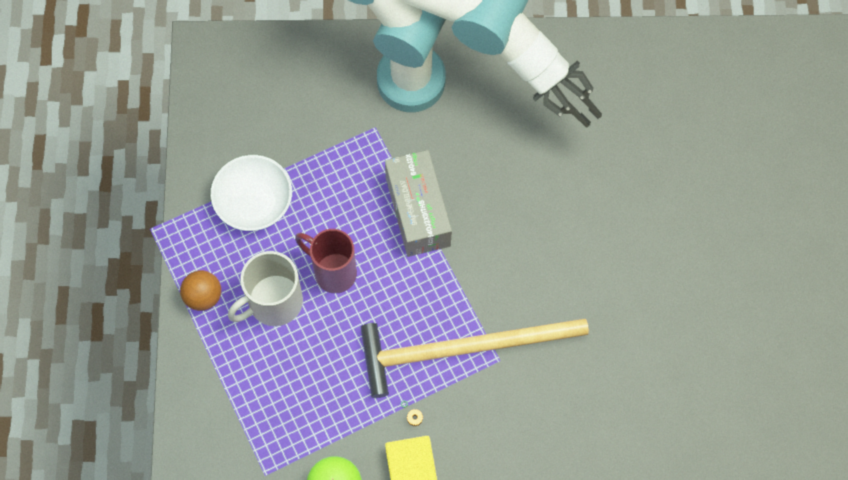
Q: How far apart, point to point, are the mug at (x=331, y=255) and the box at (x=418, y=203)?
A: 16 centimetres
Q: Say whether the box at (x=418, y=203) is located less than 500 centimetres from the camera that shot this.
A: yes
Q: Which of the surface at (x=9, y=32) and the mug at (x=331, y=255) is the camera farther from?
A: the surface at (x=9, y=32)
